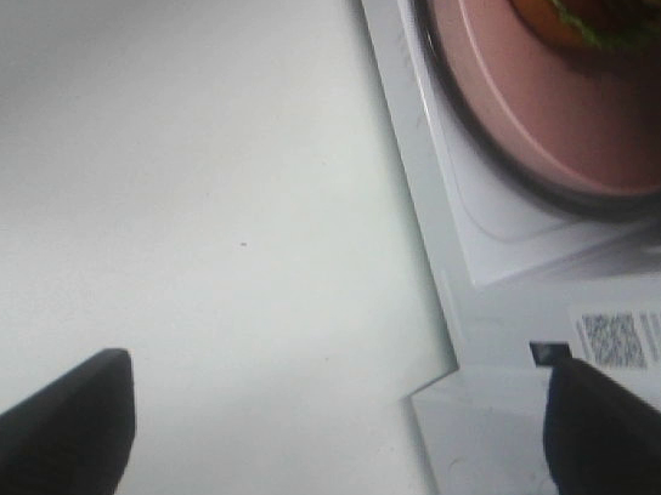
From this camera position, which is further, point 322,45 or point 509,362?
point 322,45

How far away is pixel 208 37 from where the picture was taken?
0.975 feet

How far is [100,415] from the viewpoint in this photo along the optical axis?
4.02 inches

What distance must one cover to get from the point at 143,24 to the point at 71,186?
84mm

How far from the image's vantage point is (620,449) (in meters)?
0.10

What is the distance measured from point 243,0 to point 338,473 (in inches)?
9.42

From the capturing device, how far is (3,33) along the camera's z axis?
258 mm

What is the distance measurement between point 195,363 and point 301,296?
59 millimetres

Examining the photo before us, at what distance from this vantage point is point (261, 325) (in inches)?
11.30

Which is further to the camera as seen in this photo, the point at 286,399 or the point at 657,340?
the point at 286,399

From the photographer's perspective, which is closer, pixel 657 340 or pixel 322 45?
pixel 657 340

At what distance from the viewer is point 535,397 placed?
0.23 metres

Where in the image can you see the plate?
(555,129)

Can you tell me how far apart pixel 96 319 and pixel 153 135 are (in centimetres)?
8.5

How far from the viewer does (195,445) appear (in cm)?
26.7

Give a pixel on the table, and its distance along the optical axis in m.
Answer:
[180,202], 0.279 m

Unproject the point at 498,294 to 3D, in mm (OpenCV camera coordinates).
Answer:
(68, 19, 242)

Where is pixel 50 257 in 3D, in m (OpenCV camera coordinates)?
(-0.114, 0.004, 0.253)

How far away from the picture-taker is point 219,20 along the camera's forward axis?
301mm
